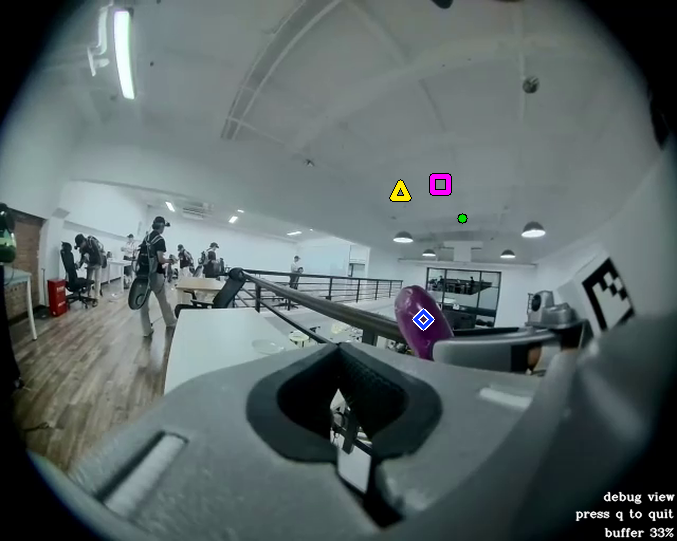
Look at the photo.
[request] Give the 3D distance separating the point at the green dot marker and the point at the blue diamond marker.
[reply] In the real scene, the point at the green dot marker and the point at the blue diamond marker are separated by 21 ft, point to point.
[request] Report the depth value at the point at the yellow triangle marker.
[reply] Relative to the camera, the point at the yellow triangle marker sits at a depth of 13 ft.
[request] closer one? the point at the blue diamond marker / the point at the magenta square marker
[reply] When the point at the blue diamond marker and the point at the magenta square marker are compared by distance to the camera, the closer is the point at the blue diamond marker.
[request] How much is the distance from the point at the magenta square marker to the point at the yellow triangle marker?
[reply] distance from the point at the magenta square marker to the point at the yellow triangle marker is roughly 3 ft
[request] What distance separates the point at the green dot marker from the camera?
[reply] Seen from the camera, the point at the green dot marker lies at a depth of 15 ft.
